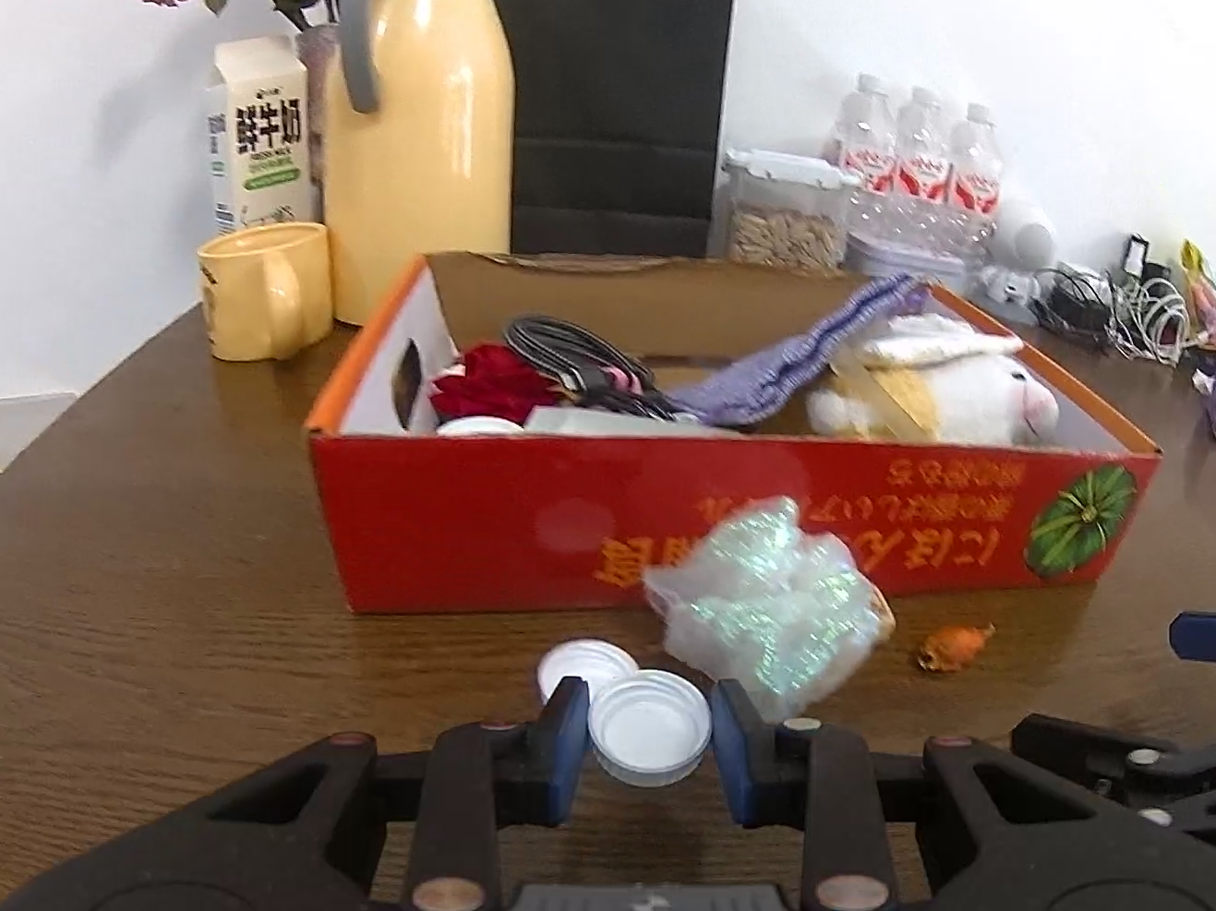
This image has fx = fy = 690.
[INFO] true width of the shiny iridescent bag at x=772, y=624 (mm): 57
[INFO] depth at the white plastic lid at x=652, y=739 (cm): 14
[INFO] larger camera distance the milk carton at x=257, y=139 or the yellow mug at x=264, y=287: milk carton
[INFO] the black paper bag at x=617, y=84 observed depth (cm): 49
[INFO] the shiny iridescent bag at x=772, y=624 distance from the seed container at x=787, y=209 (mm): 478
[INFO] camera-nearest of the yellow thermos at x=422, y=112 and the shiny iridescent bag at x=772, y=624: shiny iridescent bag
